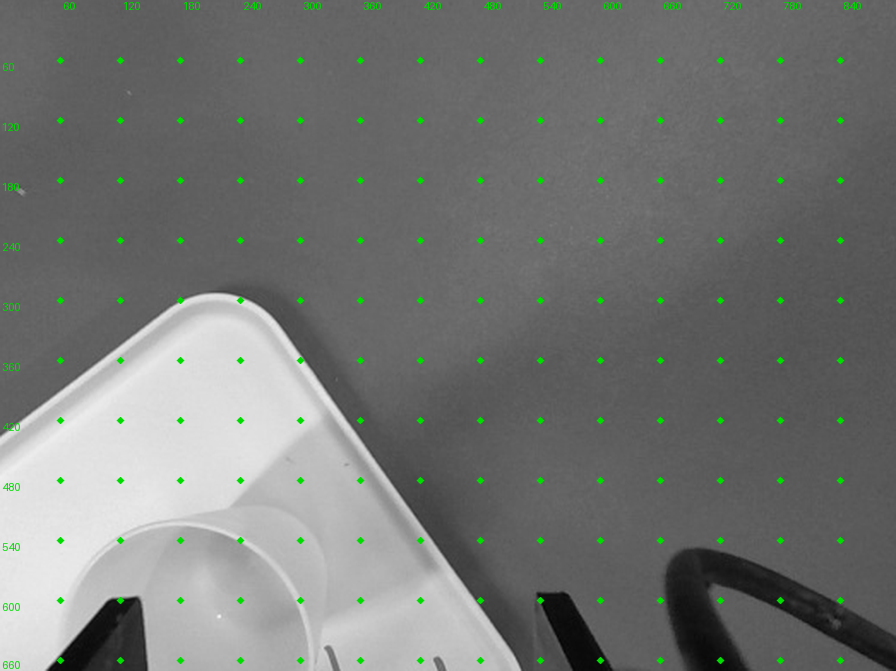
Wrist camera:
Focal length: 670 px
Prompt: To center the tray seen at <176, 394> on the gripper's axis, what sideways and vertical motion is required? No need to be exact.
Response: Left 7cm; up 3cm

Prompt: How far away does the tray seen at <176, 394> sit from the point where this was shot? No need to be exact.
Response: 28cm

